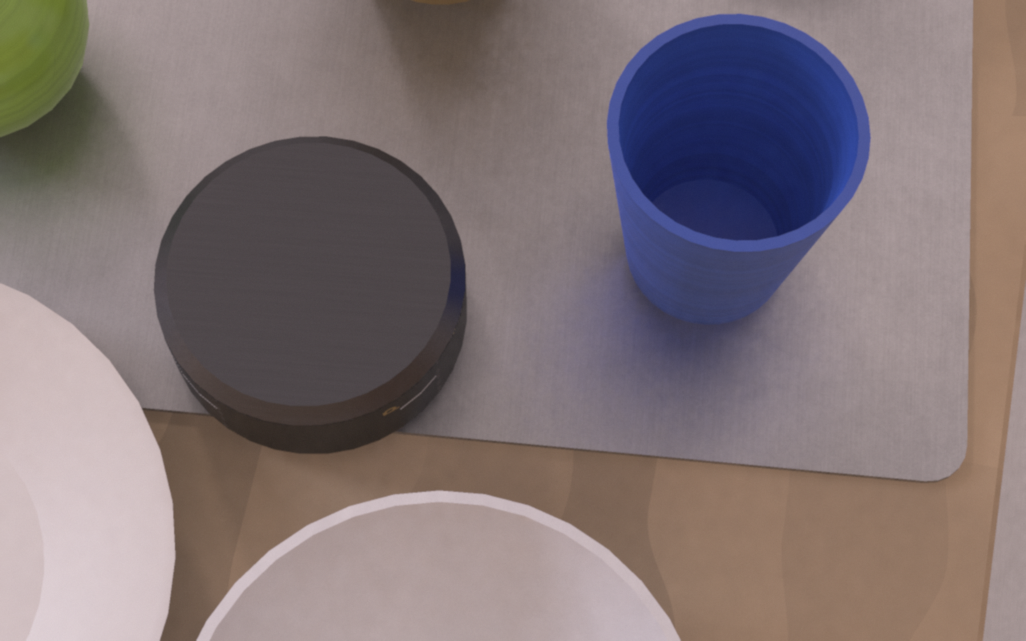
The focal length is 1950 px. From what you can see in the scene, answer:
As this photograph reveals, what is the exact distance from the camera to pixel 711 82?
0.529m

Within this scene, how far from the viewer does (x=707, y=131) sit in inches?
21.65

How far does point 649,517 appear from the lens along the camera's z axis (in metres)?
0.543

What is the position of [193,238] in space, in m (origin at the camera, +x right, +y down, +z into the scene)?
(-0.087, -0.022, 0.531)

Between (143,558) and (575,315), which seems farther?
(575,315)

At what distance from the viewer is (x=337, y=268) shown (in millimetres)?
528

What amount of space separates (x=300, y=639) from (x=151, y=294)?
11.3 cm

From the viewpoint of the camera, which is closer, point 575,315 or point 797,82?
point 797,82

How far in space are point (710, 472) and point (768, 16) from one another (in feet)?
0.479

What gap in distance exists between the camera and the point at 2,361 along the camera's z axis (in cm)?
54.2

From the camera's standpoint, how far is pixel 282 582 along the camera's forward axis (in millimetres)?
508

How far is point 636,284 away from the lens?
1.854ft

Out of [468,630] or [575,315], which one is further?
[575,315]

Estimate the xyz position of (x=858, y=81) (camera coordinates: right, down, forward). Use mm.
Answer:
(105, -72, 589)

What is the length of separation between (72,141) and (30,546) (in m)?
0.124

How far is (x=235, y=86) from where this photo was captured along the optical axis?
0.586 m

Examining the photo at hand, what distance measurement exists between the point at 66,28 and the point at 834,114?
0.213m
